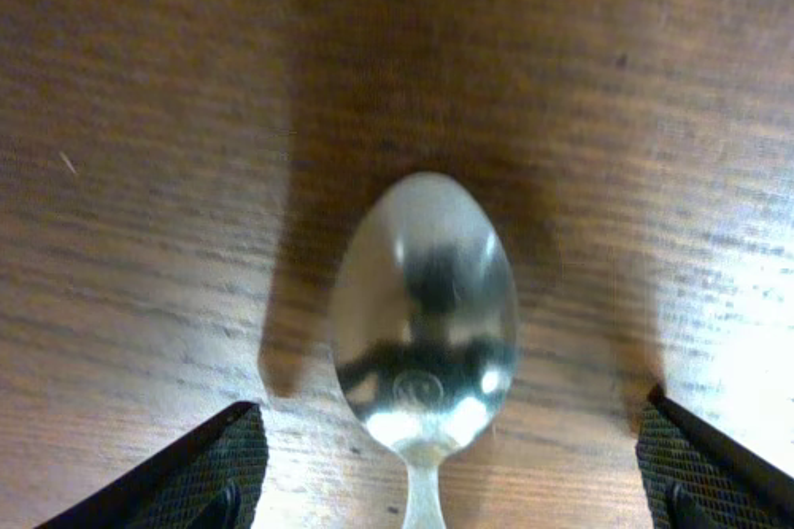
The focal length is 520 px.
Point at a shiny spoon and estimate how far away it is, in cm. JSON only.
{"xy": [424, 297], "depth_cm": 7.3}
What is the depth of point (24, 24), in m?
0.067
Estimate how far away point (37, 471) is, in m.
0.118
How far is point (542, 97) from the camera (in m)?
0.068
